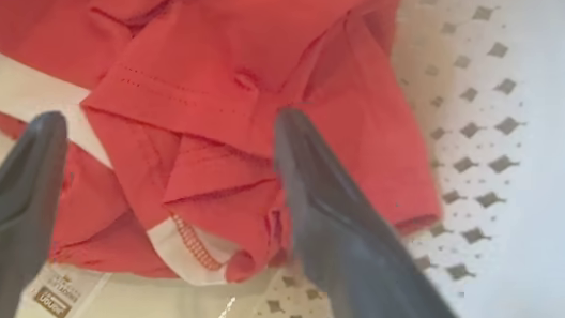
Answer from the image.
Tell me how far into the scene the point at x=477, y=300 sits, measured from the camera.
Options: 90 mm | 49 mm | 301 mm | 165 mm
165 mm
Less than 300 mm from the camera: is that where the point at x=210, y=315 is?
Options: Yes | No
Yes
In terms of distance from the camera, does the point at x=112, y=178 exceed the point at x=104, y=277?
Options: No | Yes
No
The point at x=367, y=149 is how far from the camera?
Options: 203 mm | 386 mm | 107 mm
203 mm
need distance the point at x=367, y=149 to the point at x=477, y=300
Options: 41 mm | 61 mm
61 mm
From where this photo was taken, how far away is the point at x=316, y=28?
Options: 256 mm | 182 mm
182 mm
